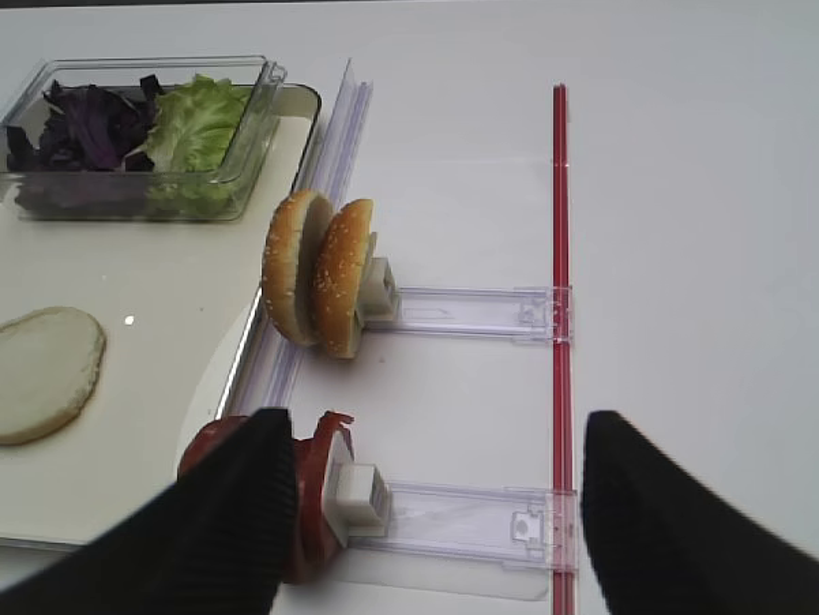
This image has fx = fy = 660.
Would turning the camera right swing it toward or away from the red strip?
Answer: toward
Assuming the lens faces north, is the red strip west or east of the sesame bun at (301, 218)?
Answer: east
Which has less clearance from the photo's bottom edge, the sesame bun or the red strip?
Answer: the red strip
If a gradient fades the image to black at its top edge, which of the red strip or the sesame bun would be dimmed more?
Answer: the sesame bun
